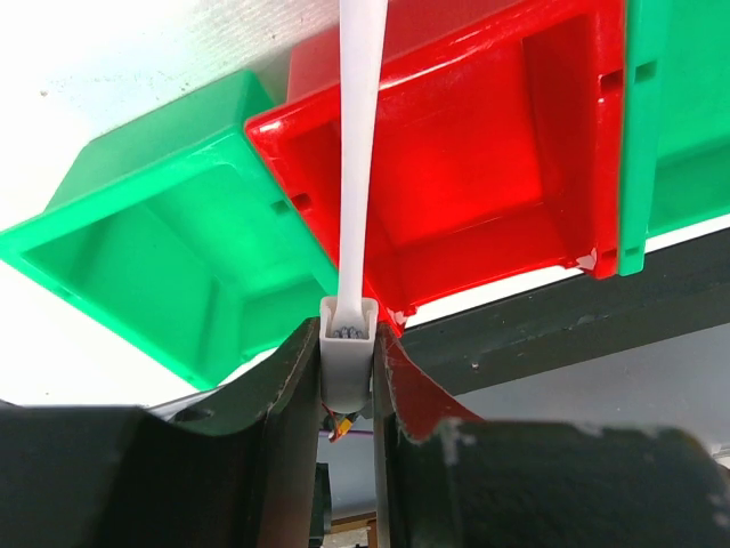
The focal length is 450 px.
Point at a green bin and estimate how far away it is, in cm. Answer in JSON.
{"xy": [168, 234], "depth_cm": 27.2}
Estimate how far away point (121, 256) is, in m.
0.231
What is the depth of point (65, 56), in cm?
19.9
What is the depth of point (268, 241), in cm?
28.9
